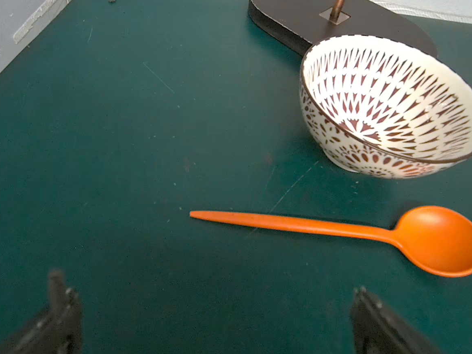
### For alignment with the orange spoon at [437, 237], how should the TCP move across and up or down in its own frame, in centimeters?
right 13.3 / down 3.0

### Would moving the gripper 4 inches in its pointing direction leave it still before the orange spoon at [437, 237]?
No.

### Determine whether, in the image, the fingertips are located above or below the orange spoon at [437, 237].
Below.

